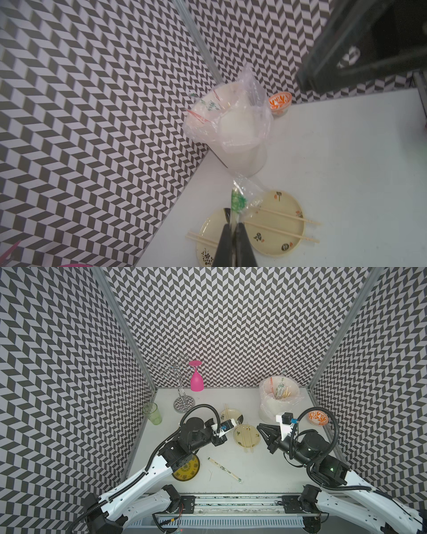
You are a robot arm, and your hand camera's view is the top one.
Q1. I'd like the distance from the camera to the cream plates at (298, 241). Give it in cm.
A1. 32.6 centimetres

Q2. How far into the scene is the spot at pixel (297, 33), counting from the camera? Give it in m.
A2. 0.510 metres

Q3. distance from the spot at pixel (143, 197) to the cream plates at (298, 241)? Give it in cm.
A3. 51.3 centimetres

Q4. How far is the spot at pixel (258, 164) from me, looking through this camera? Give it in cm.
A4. 48.1 centimetres

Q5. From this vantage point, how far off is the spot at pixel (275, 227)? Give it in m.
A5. 0.367 metres

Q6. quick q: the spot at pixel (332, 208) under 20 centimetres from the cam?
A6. no

